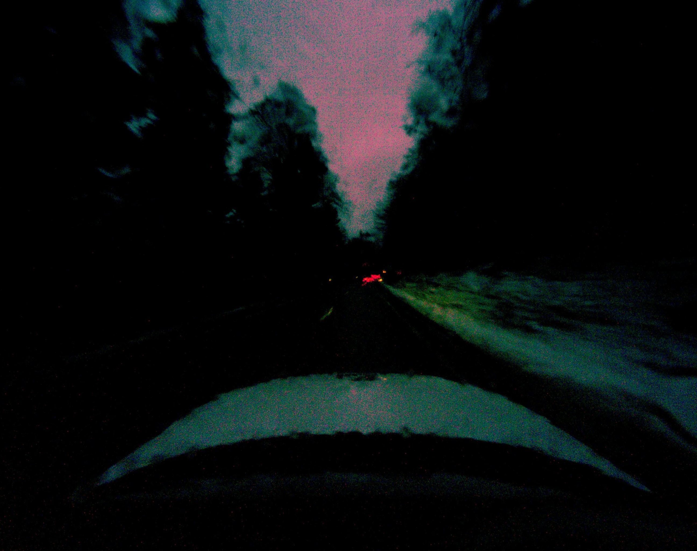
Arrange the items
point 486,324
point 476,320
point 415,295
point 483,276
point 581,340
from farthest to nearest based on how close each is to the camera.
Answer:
point 415,295, point 483,276, point 476,320, point 486,324, point 581,340

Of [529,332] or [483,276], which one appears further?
[483,276]

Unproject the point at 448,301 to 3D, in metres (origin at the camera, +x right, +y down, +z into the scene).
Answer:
(4.02, 1.15, 11.05)

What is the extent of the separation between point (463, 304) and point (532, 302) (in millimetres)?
3100

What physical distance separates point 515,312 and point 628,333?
2765mm

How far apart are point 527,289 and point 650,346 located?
13.0 ft

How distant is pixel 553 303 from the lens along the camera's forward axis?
6185mm

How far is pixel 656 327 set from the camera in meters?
4.04

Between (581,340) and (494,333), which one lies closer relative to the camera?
(581,340)

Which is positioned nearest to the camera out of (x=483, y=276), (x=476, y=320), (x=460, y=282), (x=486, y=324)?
(x=486, y=324)

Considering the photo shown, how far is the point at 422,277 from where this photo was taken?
18.9 m

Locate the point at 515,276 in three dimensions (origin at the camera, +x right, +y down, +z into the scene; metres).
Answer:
(5.33, 0.07, 8.60)

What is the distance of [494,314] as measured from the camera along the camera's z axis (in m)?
7.69

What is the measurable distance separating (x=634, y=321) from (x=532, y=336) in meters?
1.57

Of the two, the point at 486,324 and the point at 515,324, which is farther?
the point at 486,324

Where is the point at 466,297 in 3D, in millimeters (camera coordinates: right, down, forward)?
(4409, 912, 10173)

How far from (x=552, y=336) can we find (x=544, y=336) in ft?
0.65

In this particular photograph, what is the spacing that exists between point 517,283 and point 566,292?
6.62ft

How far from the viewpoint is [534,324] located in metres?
6.00

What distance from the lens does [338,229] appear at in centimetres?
4636

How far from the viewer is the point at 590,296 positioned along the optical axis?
5.53 meters

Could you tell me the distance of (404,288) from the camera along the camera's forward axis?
21.5 metres

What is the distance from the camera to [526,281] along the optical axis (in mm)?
7863
